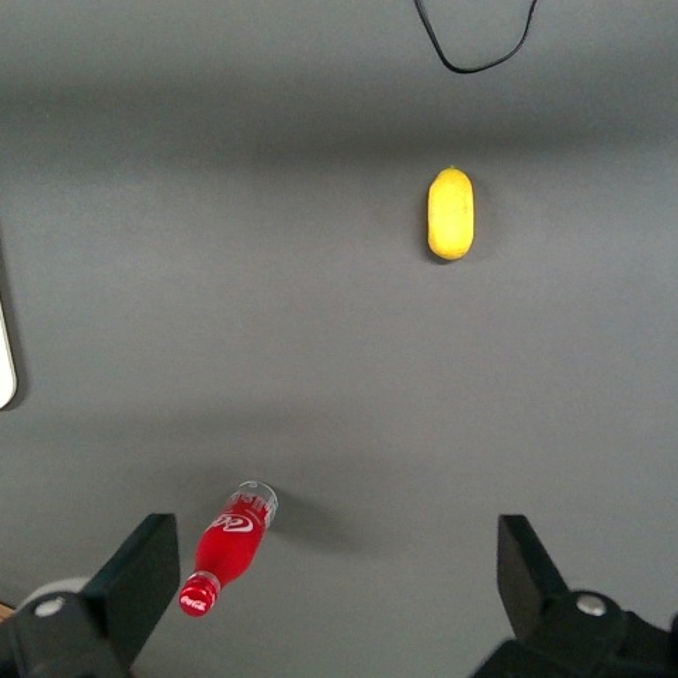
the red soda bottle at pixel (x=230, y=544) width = 5.0 centimeters
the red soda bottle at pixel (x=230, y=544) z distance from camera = 49.2 centimeters
